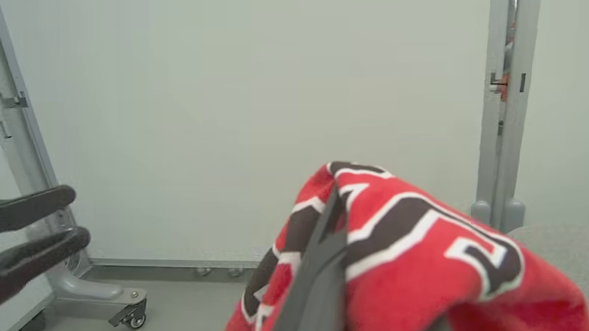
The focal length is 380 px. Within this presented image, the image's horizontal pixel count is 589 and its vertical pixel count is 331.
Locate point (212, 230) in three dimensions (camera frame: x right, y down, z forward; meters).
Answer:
(-0.185, 0.150, 0.901)

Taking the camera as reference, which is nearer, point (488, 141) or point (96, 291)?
point (488, 141)

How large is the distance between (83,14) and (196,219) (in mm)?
476

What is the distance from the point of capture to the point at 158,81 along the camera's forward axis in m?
0.791

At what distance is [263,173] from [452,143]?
396mm

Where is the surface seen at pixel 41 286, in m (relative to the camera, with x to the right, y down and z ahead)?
(-0.530, 0.256, 0.861)

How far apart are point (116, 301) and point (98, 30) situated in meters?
0.566

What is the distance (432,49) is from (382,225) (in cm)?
65.4

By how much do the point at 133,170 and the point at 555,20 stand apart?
89.6cm

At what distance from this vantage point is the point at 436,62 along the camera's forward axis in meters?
0.652

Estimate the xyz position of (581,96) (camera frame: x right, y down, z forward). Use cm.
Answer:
(52.0, -12.6, 60.5)

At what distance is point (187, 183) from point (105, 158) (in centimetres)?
19.1

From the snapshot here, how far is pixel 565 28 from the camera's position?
57.5cm

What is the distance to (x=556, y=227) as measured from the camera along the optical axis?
43.3cm

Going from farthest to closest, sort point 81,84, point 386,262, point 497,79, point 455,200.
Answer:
point 81,84 → point 455,200 → point 497,79 → point 386,262

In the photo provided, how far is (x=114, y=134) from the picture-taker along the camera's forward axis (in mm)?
861

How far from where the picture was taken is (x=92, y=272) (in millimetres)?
1034

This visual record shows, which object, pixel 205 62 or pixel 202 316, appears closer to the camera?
pixel 205 62

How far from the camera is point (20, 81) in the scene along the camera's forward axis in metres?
0.850

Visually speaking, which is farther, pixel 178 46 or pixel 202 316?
pixel 202 316

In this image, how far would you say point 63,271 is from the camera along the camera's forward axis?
2.893ft

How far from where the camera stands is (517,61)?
61.6cm

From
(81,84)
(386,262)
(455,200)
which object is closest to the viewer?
(386,262)
